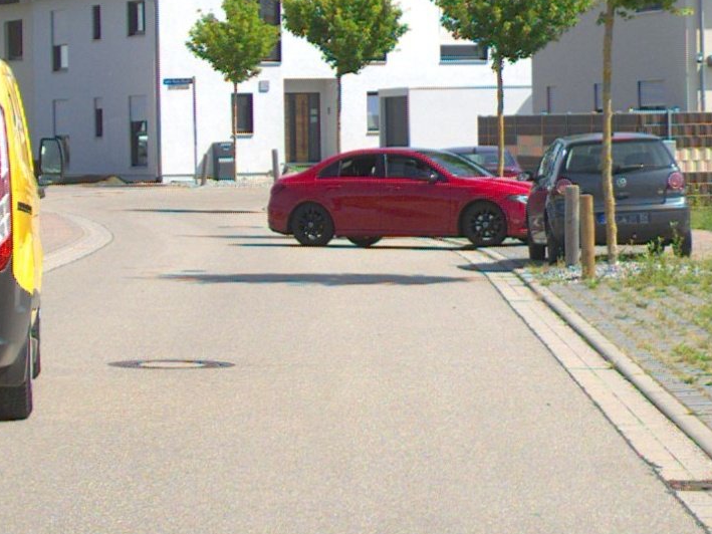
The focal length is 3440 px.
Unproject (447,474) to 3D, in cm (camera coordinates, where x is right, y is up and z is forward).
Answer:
(43, -97, 1624)

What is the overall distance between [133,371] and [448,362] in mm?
2291

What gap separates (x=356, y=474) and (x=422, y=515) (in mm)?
1621

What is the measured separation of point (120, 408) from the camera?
64.4ft

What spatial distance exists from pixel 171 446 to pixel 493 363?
21.3ft

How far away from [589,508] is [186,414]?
5.12 metres

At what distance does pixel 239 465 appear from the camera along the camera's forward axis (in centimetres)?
1664

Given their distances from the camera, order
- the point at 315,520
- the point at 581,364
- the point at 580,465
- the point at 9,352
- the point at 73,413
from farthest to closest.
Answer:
the point at 581,364 → the point at 73,413 → the point at 9,352 → the point at 580,465 → the point at 315,520

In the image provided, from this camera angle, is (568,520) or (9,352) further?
(9,352)

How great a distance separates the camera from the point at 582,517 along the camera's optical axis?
14.5m

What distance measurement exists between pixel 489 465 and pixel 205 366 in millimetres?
6513

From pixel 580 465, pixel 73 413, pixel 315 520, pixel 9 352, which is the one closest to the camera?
pixel 315 520

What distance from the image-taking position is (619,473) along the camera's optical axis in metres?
16.4

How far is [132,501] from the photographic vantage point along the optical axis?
49.2 feet

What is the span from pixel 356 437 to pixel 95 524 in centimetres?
413

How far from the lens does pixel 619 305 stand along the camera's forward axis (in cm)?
3023

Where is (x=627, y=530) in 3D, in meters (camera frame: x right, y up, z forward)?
(1.10, -1.06, 13.99)

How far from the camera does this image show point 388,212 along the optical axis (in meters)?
48.9

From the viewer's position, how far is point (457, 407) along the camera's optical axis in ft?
65.1

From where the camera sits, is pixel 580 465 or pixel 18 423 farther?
pixel 18 423

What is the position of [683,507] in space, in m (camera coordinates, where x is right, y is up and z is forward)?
(1.40, -1.02, 14.73)

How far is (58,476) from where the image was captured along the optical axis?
16.0 metres
